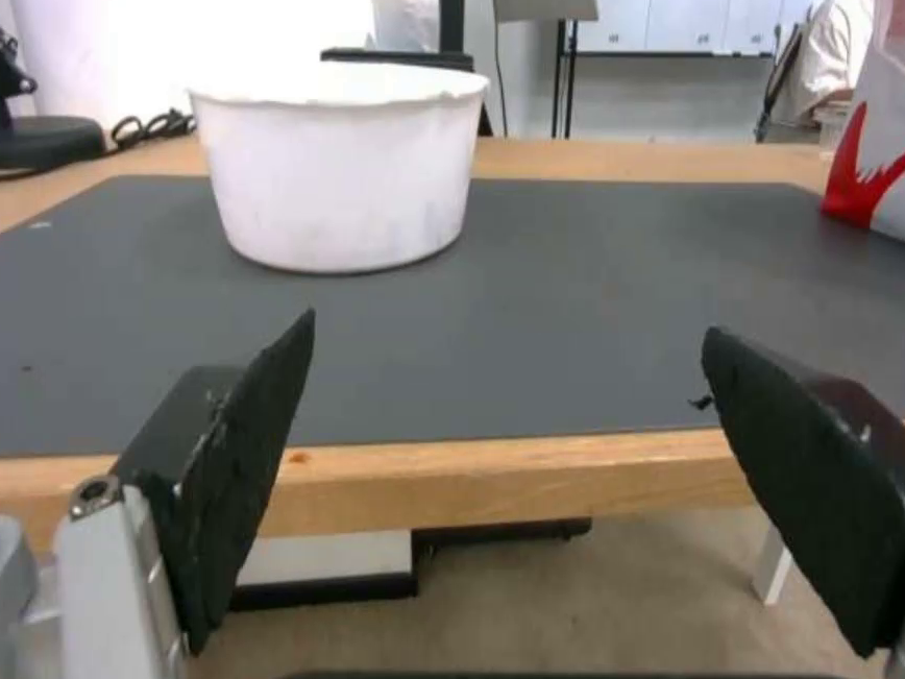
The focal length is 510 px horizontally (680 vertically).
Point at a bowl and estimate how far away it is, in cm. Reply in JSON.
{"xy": [338, 165], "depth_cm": 32.2}
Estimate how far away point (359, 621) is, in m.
1.090
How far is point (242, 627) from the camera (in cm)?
106.6
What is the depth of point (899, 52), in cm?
42.1
